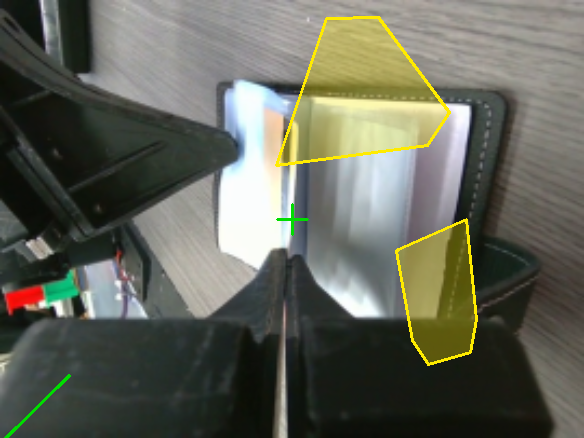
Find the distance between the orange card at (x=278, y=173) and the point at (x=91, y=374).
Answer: 13.6 centimeters.
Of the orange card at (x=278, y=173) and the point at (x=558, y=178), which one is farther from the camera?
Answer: The orange card at (x=278, y=173).
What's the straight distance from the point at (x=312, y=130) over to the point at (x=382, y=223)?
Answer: 5.0 centimeters.
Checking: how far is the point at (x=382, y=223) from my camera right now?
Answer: 13.4 centimeters.
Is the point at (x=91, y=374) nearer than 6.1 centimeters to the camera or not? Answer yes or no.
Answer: Yes.
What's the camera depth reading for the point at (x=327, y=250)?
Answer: 16.1 centimeters.
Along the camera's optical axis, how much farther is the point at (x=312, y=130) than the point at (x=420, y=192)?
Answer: 3.3 centimeters.
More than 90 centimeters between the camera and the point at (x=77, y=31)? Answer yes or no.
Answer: No.
